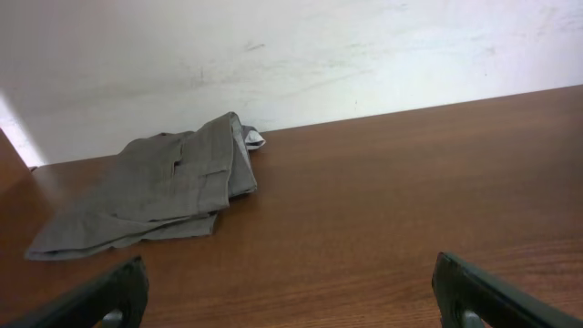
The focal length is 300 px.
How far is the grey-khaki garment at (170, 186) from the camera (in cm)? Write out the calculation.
True size ≈ 28.8 cm
Edges: (47, 223), (249, 164)
Apparent size = √((249 - 47)² + (223 - 164)²) = 210 px
Distance = focal length × true size / apparent size = 300 × 28.8 / 210 = 41.1 cm
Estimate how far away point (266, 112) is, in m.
0.612
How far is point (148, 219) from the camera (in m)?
0.366
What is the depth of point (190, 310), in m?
0.282
